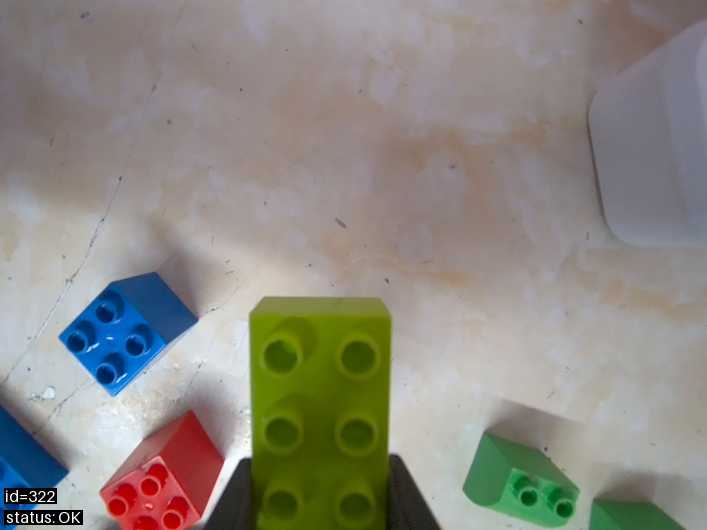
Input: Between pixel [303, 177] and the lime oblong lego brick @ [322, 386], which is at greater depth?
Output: pixel [303, 177]
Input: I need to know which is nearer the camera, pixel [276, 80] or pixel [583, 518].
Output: pixel [276, 80]
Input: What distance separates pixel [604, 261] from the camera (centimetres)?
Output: 19
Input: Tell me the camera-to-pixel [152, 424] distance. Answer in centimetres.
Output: 17
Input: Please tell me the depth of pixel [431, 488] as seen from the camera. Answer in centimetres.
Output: 19
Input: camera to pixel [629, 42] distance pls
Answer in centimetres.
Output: 19
